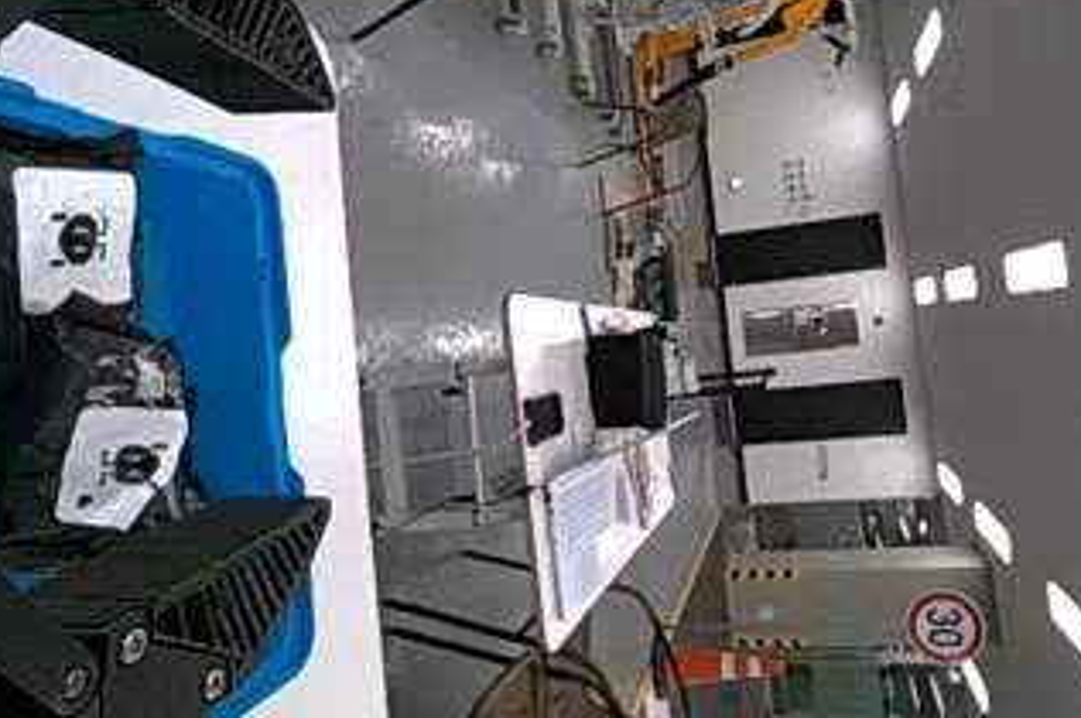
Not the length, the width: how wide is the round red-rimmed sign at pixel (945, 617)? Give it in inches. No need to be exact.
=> 18 in
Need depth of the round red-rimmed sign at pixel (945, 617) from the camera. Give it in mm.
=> 4440 mm
